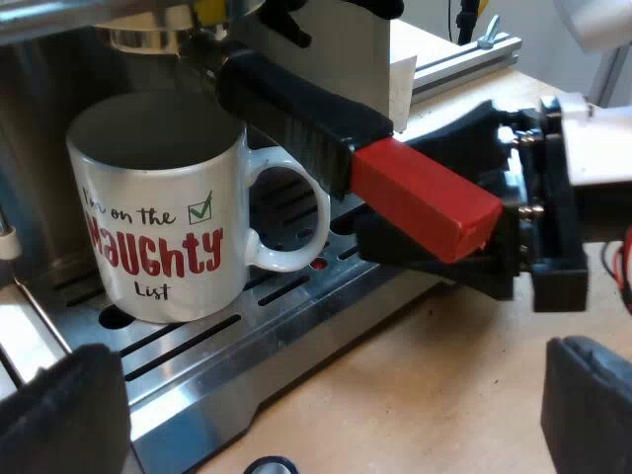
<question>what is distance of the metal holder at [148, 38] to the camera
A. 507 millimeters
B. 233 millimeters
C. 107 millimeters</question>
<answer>B. 233 millimeters</answer>
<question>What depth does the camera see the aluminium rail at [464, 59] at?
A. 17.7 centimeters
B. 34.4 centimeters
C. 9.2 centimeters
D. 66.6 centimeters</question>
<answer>D. 66.6 centimeters</answer>
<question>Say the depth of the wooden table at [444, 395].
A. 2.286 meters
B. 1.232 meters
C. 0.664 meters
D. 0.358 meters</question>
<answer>D. 0.358 meters</answer>
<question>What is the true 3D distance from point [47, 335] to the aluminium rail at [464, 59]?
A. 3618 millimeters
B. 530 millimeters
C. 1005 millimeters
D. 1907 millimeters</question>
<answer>B. 530 millimeters</answer>
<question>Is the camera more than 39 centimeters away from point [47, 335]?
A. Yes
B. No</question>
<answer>B. No</answer>
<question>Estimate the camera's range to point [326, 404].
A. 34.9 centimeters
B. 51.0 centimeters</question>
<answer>A. 34.9 centimeters</answer>
